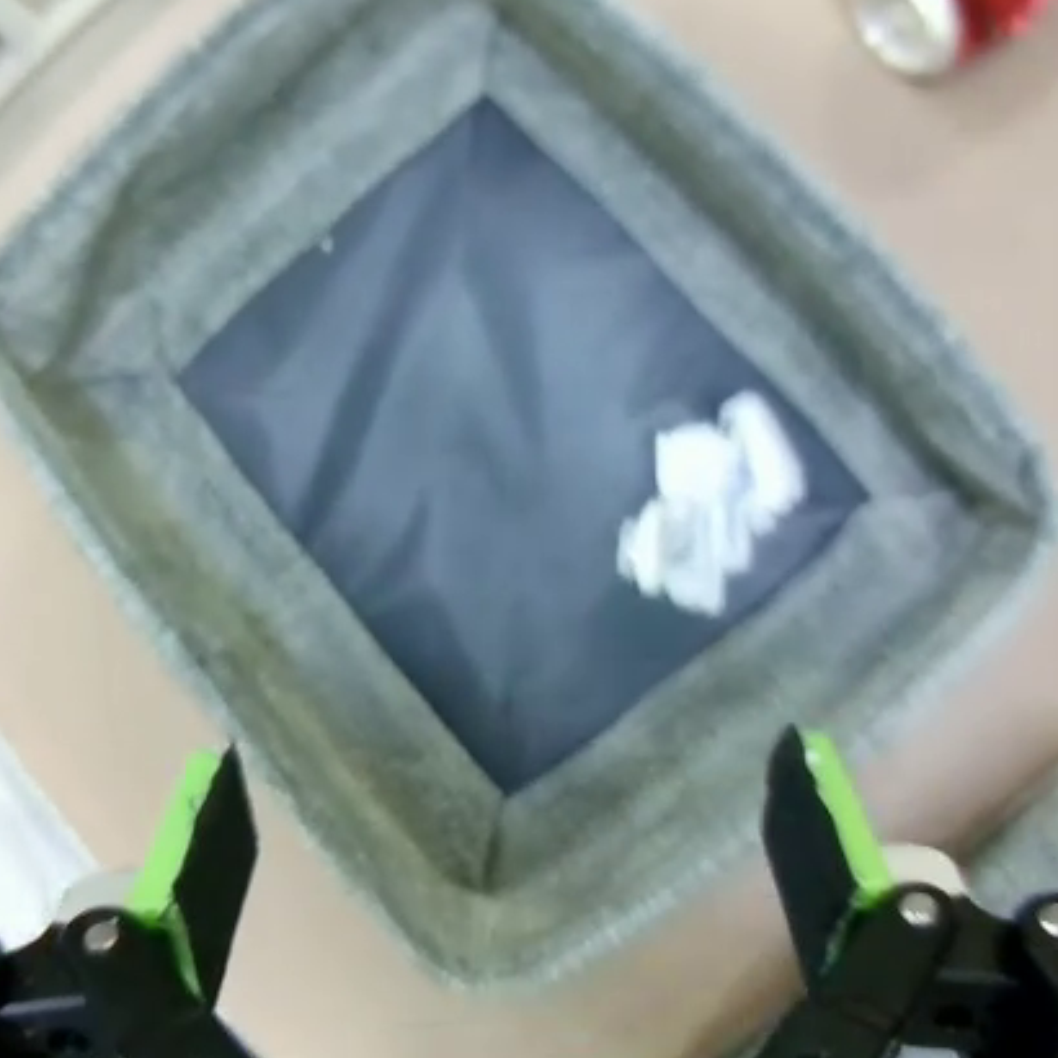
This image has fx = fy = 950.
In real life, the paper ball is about 75 mm long.
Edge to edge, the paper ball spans 43 mm.
